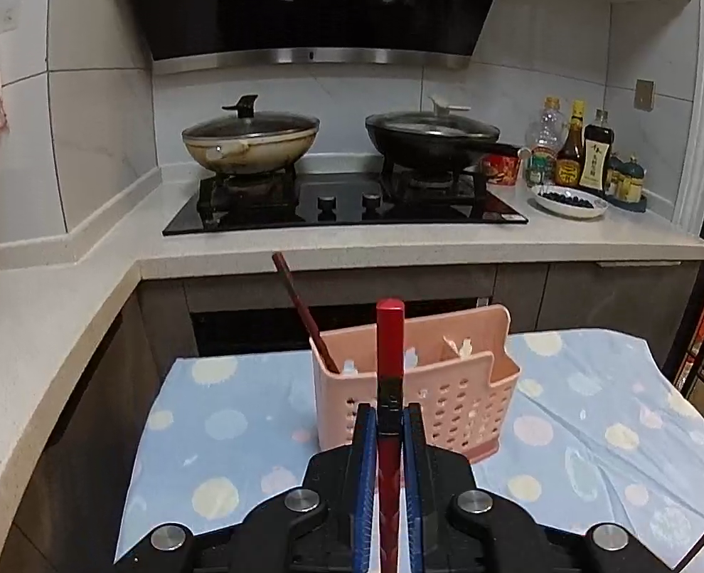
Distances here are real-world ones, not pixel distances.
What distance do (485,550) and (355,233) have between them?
0.76 m

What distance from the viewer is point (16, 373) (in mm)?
416

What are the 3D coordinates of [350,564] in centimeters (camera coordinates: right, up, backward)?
(-0.1, -4.6, -6.3)

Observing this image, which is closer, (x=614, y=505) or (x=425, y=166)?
(x=614, y=505)

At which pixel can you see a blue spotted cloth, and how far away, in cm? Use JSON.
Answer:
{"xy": [601, 445], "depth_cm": 40.8}

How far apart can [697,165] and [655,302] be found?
1.279ft

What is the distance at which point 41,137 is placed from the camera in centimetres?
59.6

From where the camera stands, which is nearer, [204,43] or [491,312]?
[491,312]

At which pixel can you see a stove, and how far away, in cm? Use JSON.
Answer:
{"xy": [345, 206], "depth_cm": 94.2}

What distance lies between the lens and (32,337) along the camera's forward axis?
0.48 metres

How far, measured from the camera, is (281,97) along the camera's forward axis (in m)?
1.15

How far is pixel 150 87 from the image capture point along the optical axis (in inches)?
42.26

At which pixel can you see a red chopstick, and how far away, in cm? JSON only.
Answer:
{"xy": [389, 337], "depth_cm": 10.6}

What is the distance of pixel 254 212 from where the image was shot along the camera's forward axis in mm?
898

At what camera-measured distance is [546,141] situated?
47.22 inches

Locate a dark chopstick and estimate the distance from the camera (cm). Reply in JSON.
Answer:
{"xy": [306, 315], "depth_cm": 34.3}

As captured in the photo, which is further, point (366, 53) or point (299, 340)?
point (366, 53)

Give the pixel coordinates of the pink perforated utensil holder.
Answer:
[429, 401]

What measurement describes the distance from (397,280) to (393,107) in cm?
64.9

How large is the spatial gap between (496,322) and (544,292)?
524mm

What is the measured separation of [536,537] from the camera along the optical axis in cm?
6.1

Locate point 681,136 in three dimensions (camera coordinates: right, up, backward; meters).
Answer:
(0.885, 0.424, -0.892)
